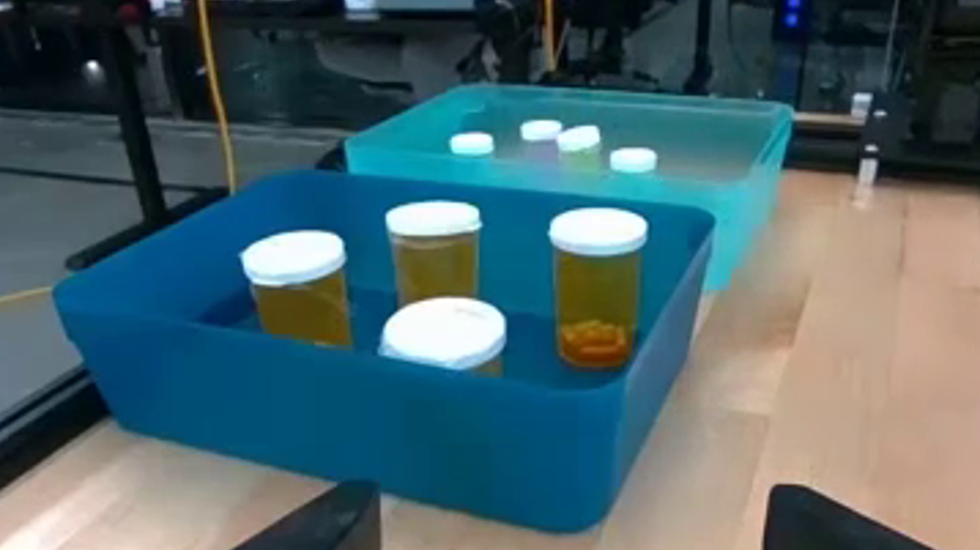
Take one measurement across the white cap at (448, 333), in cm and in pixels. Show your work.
True span ≈ 4.4 cm
Opposite edges: (384, 333), (505, 333)
Apparent span = 505 - 384 = 121 px
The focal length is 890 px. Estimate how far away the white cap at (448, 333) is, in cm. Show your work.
Distance from the camera = focal length * true span / apparent span = 890 * 4.4 / 121 = 32.4 cm
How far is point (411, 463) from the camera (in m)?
0.34
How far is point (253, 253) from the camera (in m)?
0.40
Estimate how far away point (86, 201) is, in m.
3.09
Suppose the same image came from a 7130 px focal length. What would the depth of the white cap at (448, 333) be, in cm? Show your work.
Distance from the camera = focal length * true span / apparent span = 7130 * 4.4 / 121 = 259.3 cm
